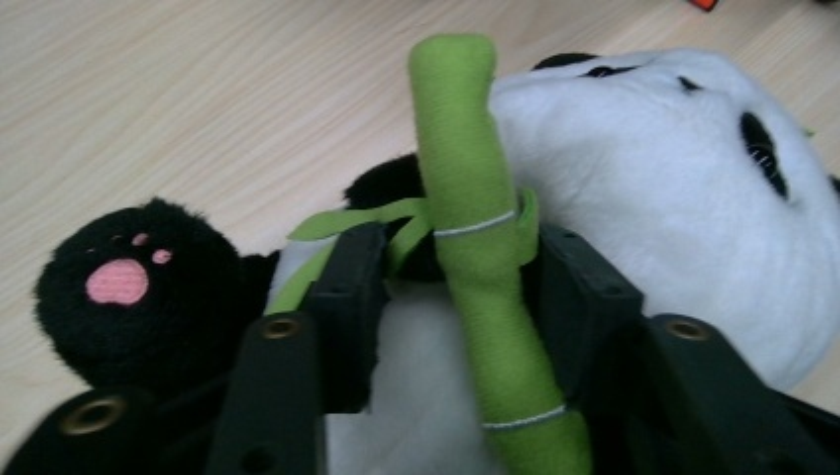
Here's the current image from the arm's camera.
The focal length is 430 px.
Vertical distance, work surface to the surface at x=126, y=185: 0.000 m
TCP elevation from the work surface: 0.094 m
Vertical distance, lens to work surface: 0.203 m
